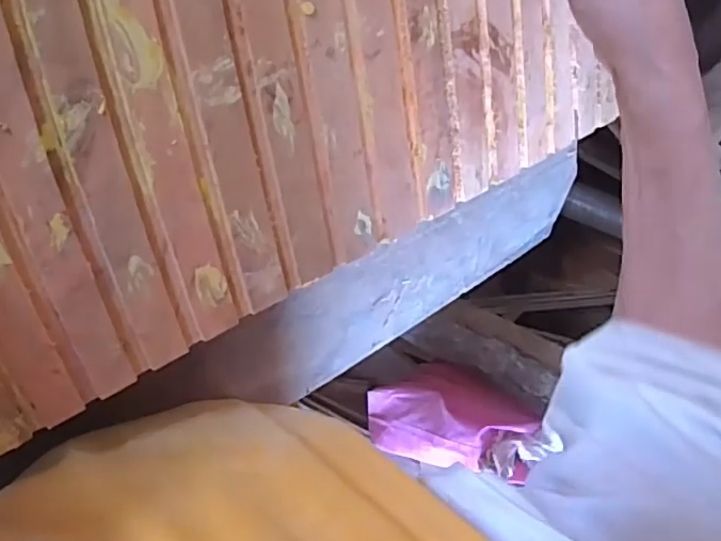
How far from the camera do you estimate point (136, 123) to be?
0.274 metres

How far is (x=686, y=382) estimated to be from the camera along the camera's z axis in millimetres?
326

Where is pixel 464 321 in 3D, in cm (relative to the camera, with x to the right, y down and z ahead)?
(19.7, 9.7, 123.4)

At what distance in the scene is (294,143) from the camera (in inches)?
12.95

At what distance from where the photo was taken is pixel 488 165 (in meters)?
0.426

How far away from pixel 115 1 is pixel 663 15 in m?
0.263

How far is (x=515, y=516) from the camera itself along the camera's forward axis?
253mm

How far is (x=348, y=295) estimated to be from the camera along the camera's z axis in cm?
52.2

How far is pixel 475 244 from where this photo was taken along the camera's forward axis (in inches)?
23.59

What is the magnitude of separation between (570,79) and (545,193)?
19.5cm

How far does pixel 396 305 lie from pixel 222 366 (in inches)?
6.49

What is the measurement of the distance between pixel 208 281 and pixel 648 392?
23.7 centimetres

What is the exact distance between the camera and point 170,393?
0.445 metres

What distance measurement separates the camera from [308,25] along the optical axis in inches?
12.10

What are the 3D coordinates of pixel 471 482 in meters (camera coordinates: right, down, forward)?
(0.050, 0.097, 0.285)

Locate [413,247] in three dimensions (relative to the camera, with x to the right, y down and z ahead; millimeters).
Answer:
(44, -19, 548)
